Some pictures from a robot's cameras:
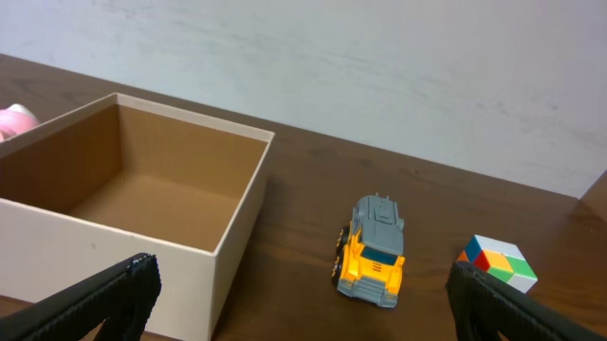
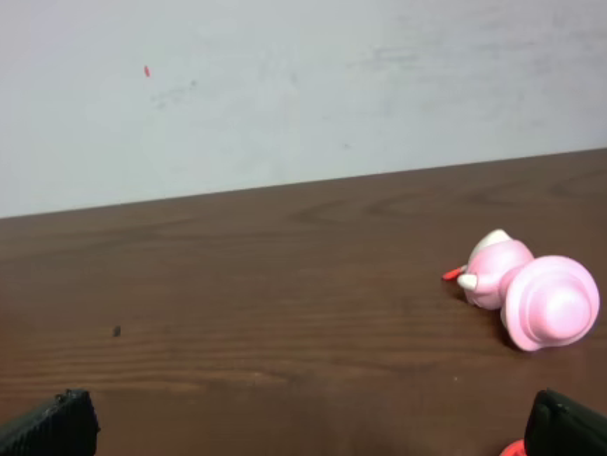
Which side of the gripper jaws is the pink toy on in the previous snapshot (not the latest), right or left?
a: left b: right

a

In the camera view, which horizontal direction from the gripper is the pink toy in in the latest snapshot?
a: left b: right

b

